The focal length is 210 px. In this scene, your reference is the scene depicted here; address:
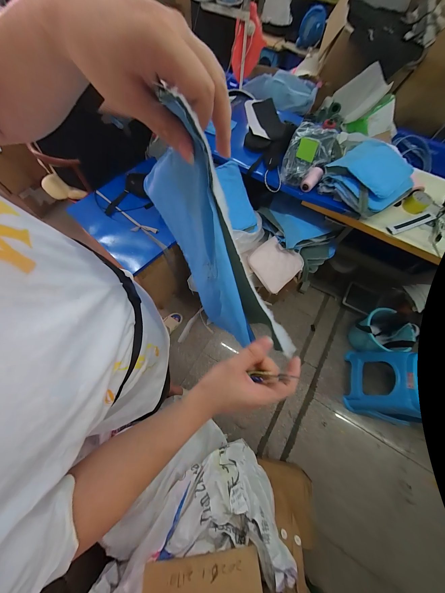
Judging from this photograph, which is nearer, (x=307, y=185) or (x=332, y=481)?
(x=307, y=185)

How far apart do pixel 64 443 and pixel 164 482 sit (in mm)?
557

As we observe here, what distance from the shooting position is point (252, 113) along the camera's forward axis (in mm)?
1124

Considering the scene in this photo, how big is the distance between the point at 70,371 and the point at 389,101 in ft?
5.884

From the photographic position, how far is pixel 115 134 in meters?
1.324

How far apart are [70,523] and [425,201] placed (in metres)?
1.397

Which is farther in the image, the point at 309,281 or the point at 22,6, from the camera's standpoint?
the point at 309,281

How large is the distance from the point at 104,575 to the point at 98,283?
916 mm

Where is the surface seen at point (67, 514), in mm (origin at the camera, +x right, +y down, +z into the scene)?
(-176, 248, 233)

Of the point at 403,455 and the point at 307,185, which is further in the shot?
the point at 403,455

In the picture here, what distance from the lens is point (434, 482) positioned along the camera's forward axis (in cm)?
104.7

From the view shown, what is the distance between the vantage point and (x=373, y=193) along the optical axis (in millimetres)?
786

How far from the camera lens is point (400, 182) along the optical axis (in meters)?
0.835

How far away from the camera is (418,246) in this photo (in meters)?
0.835

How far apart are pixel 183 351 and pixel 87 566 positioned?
0.888 m

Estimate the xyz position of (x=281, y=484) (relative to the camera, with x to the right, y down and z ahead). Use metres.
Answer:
(0.257, 0.823, 0.897)

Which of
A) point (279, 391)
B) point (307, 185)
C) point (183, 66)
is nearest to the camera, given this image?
point (183, 66)

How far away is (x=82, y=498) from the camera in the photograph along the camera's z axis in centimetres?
24.8

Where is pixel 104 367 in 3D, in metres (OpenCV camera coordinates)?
(-0.144, 0.086, 0.250)

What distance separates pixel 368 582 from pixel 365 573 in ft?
0.083

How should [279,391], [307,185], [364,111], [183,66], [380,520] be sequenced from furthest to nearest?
1. [364,111]
2. [380,520]
3. [307,185]
4. [279,391]
5. [183,66]

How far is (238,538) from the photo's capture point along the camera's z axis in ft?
1.955

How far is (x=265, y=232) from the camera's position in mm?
1100
